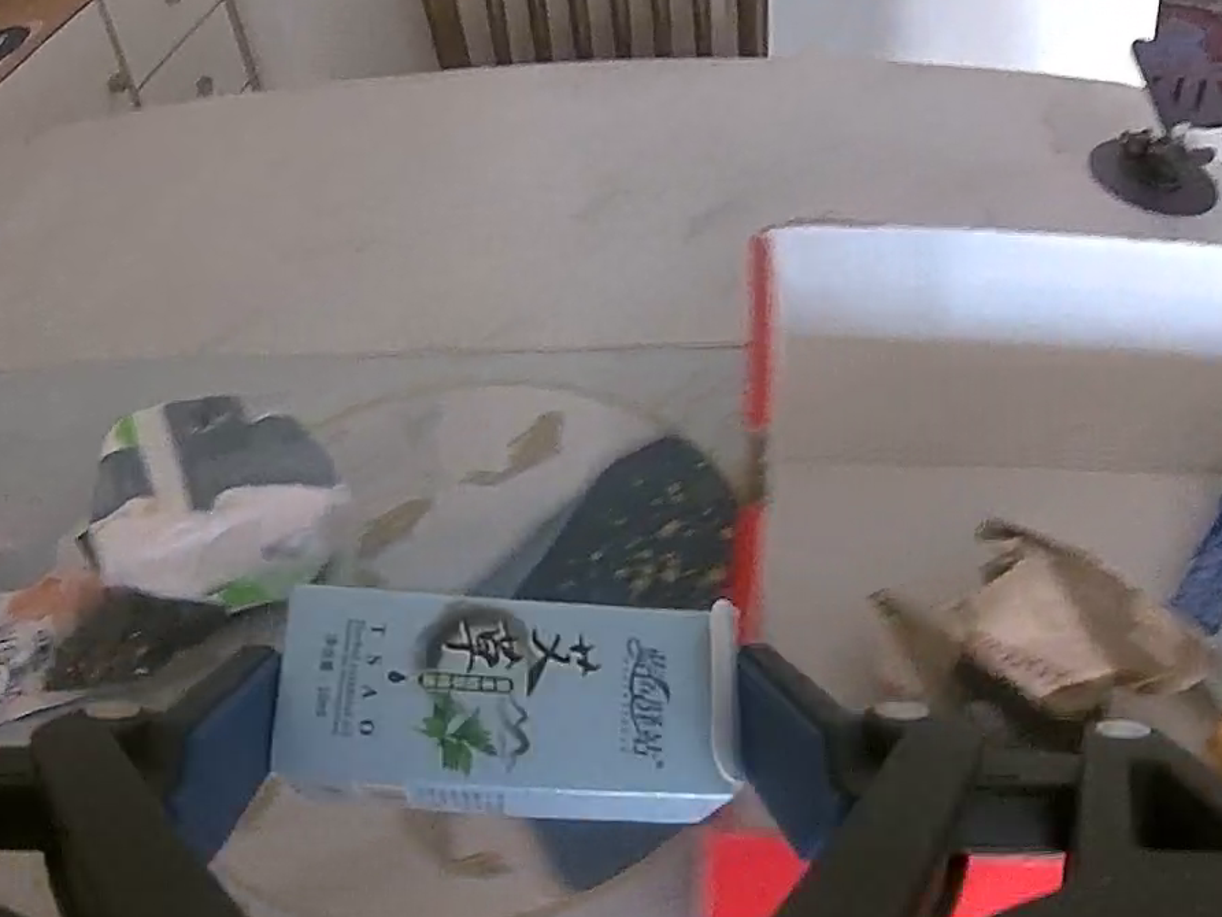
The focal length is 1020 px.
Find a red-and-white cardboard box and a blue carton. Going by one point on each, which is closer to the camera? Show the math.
Red-and-white cardboard box: at (934, 383), depth ≈ 35.7 cm
Blue carton: at (455, 703), depth ≈ 12.9 cm
Comparison: 12.9 < 35.7
Answer: blue carton
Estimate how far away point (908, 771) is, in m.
0.082
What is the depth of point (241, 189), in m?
0.634
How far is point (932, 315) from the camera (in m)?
0.337
